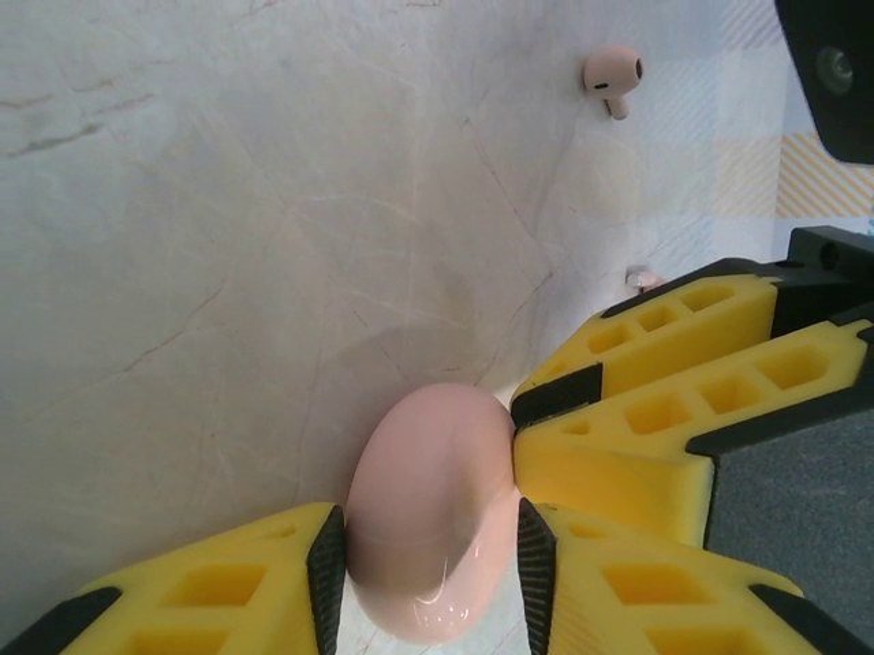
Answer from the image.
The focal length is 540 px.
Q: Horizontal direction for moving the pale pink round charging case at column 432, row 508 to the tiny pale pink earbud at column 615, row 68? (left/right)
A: right
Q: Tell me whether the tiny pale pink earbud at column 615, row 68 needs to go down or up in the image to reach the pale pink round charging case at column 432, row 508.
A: down
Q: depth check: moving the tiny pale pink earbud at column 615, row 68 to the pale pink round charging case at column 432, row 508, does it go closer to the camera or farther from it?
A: closer
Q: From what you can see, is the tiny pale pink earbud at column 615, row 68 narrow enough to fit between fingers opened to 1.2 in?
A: Yes
